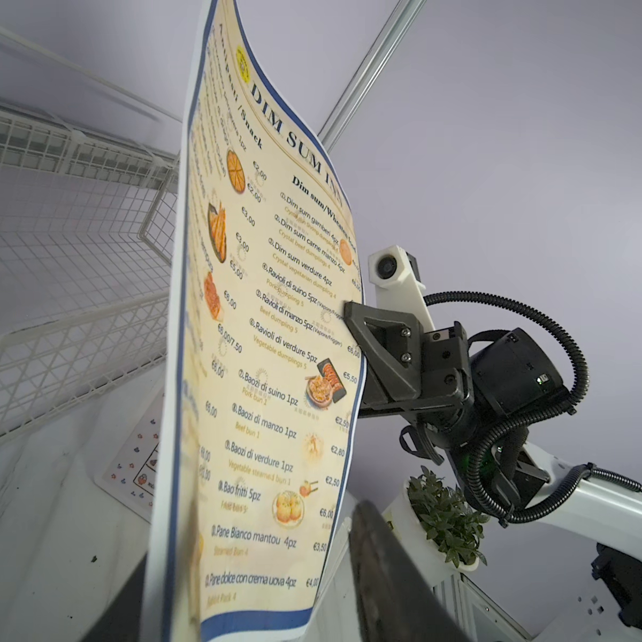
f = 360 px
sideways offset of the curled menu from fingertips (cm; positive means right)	-0.8
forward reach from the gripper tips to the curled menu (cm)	9.8
